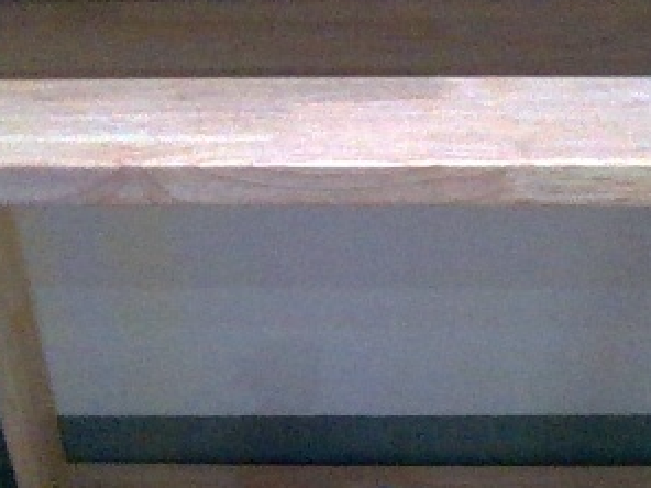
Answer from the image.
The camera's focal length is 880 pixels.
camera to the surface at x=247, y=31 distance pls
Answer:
19.0 inches
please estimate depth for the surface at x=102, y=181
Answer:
12.4 inches
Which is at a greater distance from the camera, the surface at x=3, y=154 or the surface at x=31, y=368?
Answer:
the surface at x=31, y=368
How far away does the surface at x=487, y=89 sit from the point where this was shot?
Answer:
15.3 inches
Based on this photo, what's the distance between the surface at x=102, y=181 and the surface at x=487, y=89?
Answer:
6.8 inches
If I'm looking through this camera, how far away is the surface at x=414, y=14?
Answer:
20.1 inches
